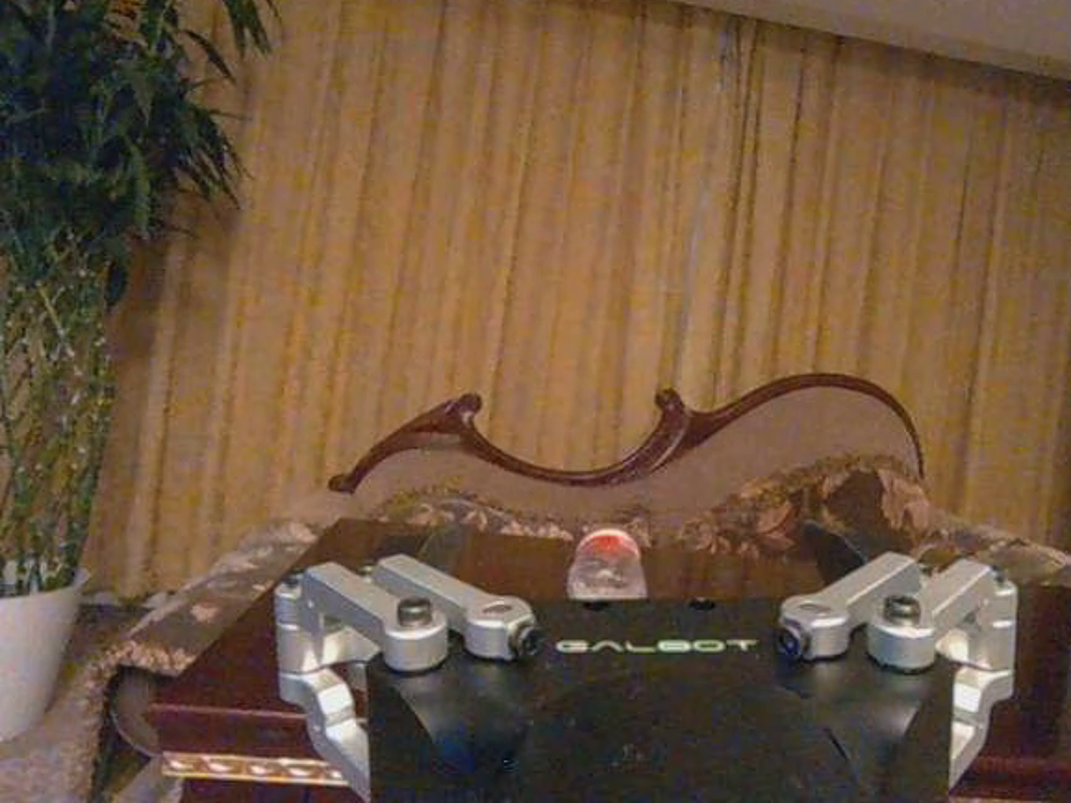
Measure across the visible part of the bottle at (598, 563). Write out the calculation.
Physical span: about 5.8 cm
Opposite edges: (573, 563), (640, 563)
Span in the image = 640 - 573 = 67 px
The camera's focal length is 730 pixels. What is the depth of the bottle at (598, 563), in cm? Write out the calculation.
Depth = focal length * physical span / span in the image = 730 * 5.8 / 67 = 63.2 cm
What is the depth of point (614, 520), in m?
1.848
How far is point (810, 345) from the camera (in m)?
2.719
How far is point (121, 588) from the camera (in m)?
2.385
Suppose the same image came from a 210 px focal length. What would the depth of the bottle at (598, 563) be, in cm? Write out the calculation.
Depth = focal length * physical span / span in the image = 210 * 5.8 / 67 = 18.2 cm
